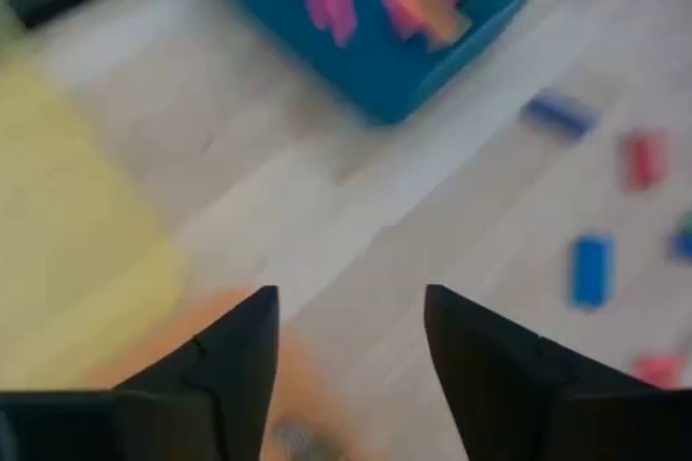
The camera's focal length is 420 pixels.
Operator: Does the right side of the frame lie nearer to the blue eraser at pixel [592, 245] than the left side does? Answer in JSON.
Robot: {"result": "yes"}
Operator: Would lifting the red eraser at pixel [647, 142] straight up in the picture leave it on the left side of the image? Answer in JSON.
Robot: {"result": "no"}
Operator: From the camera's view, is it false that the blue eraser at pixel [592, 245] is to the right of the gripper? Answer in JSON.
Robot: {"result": "no"}
